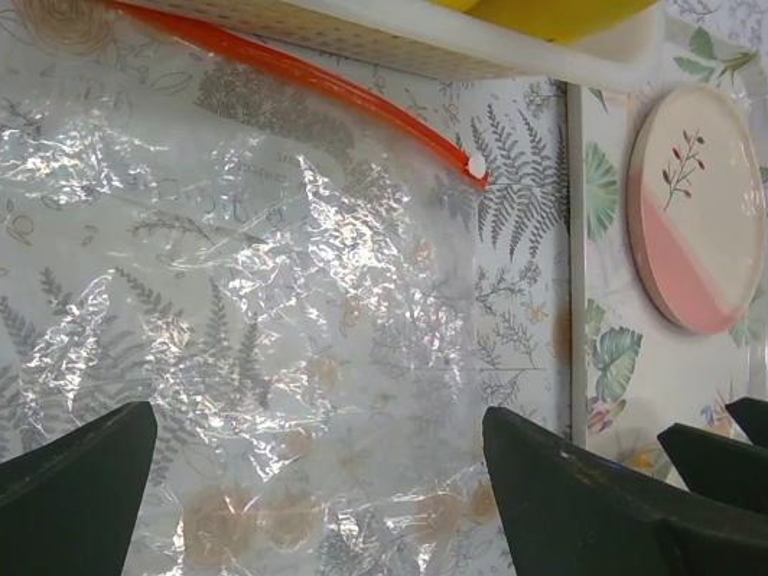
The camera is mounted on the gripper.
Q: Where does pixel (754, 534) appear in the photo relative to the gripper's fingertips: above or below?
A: below
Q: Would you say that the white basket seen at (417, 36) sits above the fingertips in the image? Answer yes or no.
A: yes
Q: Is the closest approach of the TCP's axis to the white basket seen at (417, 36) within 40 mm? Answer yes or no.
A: no
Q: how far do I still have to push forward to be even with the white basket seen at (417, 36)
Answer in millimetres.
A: 130 mm
